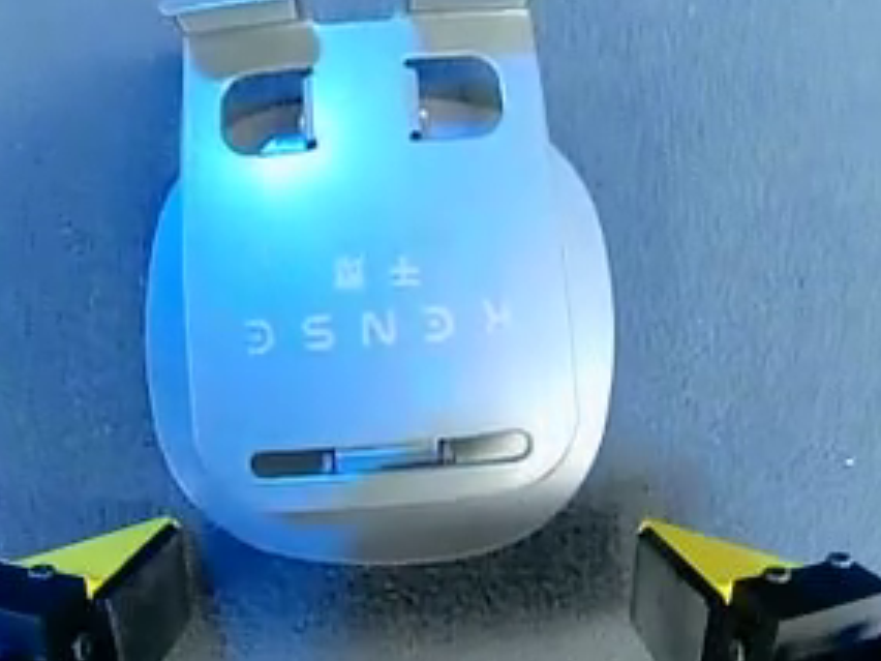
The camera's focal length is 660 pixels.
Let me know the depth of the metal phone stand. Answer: 0.095 m
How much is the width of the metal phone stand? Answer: 0.083 m
